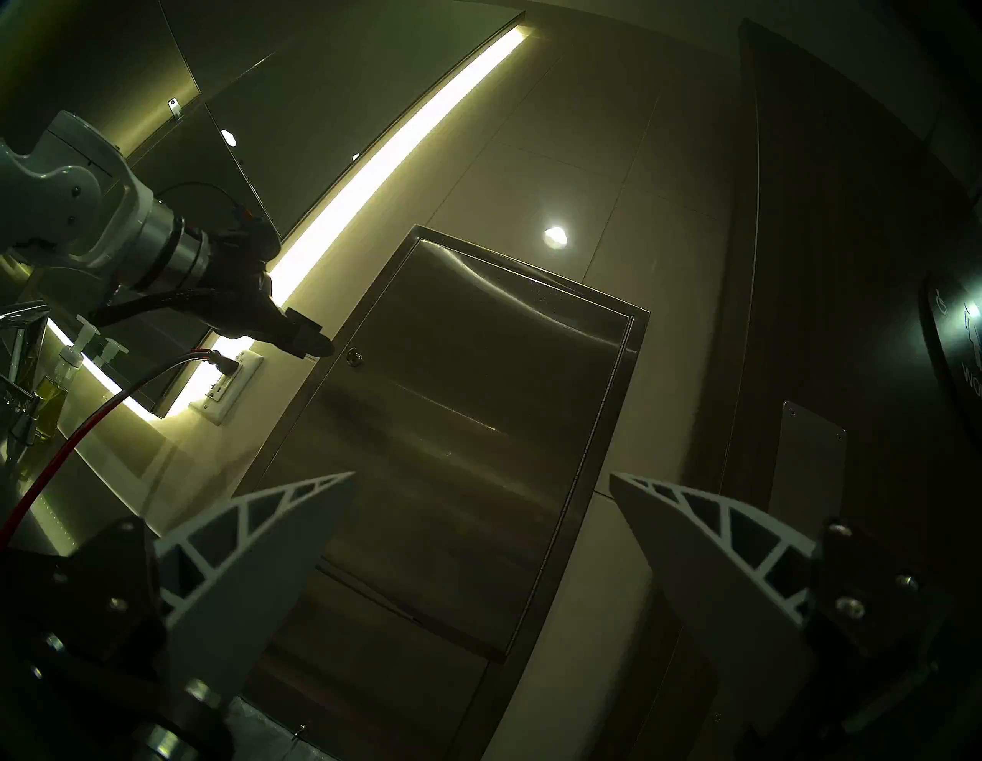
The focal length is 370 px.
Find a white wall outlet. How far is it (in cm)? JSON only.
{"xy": [226, 389], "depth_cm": 53.1}
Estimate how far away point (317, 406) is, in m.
0.524
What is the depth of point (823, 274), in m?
0.344
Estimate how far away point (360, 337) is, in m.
0.567
